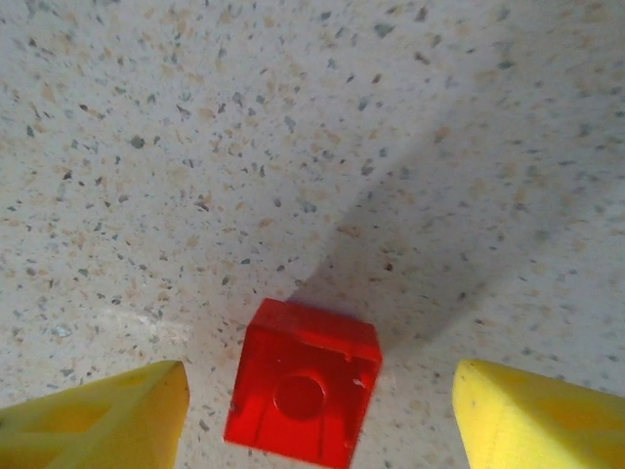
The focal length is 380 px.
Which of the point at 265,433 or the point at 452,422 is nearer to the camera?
the point at 265,433

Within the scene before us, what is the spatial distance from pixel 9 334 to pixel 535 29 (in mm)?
171

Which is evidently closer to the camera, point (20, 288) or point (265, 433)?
point (265, 433)

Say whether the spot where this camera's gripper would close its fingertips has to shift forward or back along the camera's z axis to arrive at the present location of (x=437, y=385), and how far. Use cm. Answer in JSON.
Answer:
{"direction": "forward", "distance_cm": 1.8}

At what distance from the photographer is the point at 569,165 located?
98 millimetres

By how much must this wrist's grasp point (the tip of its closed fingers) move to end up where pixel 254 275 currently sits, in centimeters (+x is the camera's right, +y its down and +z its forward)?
(-1.8, -2.4, 1.6)

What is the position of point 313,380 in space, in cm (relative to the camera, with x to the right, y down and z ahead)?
(0.0, 3.3, 8.9)

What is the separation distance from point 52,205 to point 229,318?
0.198 feet

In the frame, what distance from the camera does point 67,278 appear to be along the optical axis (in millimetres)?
112

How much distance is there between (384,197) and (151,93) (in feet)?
0.223

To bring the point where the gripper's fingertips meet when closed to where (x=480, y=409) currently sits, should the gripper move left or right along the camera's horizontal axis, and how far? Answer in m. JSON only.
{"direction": "right", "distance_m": 0.034}

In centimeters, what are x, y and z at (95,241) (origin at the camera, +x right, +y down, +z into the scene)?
(-6.3, 0.1, 11.0)

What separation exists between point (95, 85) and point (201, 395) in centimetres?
9.4

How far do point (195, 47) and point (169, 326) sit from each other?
78 millimetres

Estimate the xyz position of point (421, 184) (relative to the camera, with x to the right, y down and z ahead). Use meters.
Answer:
(0.028, -0.014, 0.101)

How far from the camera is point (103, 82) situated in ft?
0.333

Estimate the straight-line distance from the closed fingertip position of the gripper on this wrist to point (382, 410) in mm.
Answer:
33

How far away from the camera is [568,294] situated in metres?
0.104

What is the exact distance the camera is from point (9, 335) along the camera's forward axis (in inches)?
4.60

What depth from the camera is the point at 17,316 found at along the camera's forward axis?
116mm

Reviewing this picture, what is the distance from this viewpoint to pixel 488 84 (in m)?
0.096

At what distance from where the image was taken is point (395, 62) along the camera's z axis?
0.096 meters

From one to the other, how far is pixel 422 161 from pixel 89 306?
0.105 meters

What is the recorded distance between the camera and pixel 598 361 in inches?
4.21
